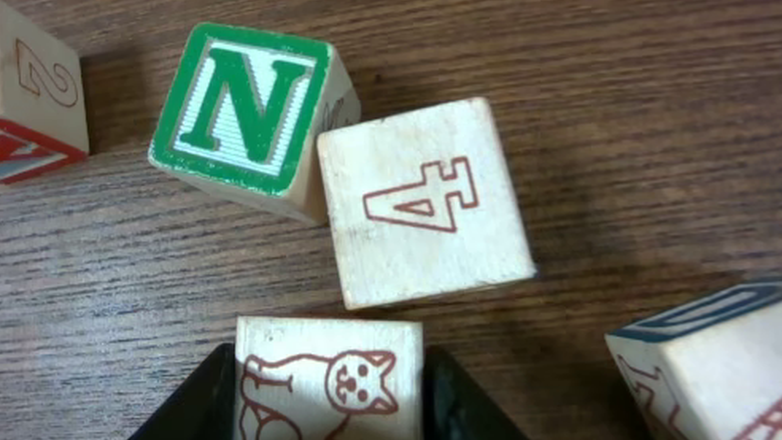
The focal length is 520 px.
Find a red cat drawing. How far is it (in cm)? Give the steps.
Location: (293, 426)
Edge pixels: (240, 409), (398, 409)
Size in pixels = 398 - 240 = 158 px
Real size ~ 2.6 cm
Depth = focal length * real size / size in pixels = 520 * 2.6 / 158 = 8.6 cm
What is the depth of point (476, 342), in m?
0.107
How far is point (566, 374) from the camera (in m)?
0.101
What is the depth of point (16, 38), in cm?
12.1
